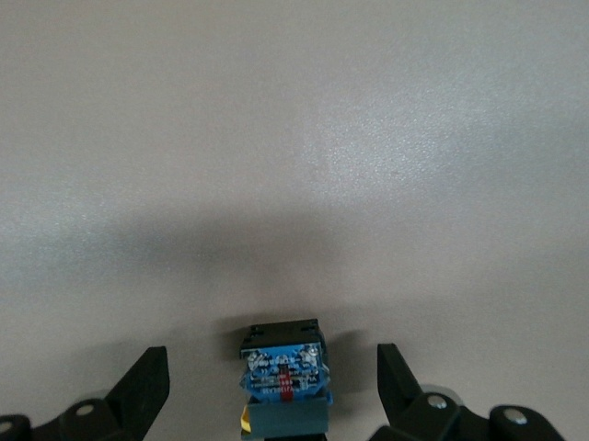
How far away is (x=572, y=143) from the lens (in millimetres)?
156

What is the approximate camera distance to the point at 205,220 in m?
0.163

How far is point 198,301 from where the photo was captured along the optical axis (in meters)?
0.166

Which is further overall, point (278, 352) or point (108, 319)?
point (108, 319)

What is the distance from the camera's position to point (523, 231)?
159 mm

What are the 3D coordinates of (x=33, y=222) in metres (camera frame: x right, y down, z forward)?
(-0.123, 0.000, 0.165)

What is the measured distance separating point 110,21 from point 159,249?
104 millimetres

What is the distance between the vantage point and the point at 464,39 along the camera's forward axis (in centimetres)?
15.4

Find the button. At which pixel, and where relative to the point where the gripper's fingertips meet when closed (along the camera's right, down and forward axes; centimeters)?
[284, 381], offset (0.6, 0.1, -2.9)

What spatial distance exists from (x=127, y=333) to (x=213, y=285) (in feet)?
0.158

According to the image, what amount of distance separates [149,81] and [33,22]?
5.8 centimetres

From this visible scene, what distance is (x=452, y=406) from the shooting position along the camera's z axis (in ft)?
0.333

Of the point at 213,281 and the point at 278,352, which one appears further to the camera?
the point at 213,281

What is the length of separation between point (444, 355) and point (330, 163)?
103 mm

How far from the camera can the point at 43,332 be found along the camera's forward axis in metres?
0.169

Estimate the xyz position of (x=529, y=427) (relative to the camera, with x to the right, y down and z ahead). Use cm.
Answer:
(6.0, 5.3, 9.1)

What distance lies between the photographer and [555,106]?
0.155 metres
